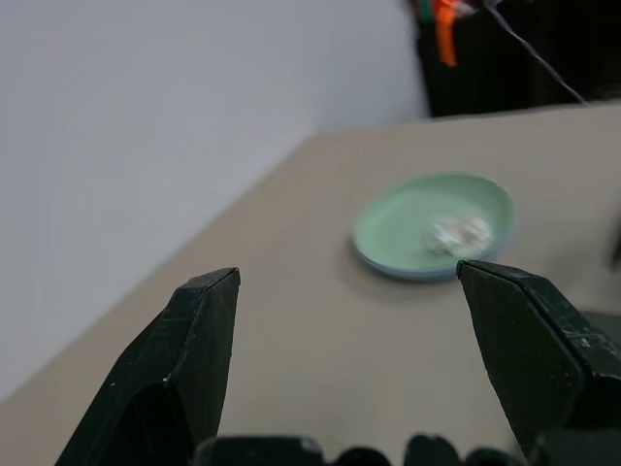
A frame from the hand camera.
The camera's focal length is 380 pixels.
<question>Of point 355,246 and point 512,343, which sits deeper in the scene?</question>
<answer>My answer is point 355,246.</answer>
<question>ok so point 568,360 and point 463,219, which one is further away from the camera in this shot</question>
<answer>Farther: point 463,219</answer>
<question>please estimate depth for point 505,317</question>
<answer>Around 8.2 centimetres.</answer>
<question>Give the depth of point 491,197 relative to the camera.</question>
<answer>Roughly 46.0 centimetres from the viewpoint.</answer>
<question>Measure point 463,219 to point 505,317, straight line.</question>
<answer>Close to 39.2 centimetres.</answer>
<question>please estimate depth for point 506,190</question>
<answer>Looks like 47.8 centimetres.</answer>
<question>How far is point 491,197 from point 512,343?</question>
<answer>The distance is about 42.5 centimetres.</answer>
